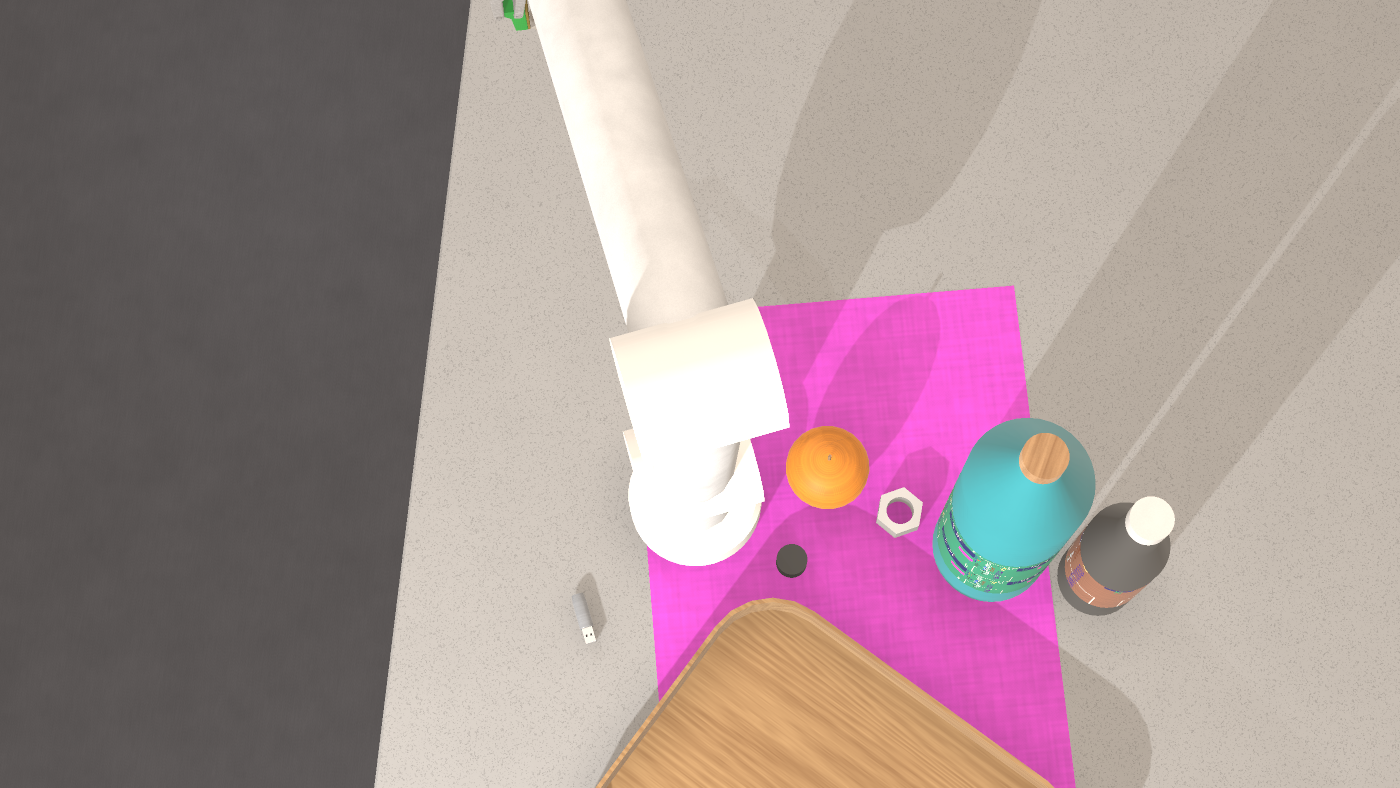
viewer distance to the cap at pixel 791,560 (m) = 1.70
range to the plug at pixel 584,617 (m) = 1.70
Euclidean distance the bottle at pixel 1116,555 to the plug at pixel 584,617 (m) = 0.41
camera depth of the bottle at pixel 1116,555 (m) = 1.55
camera depth of the spot at pixel 739,742 (m) = 1.68
nearest to cam (the nut at pixel 903,498|the spot at pixel 664,339) = spot at pixel 664,339
the spot at pixel 639,735 camera range (m) = 1.65
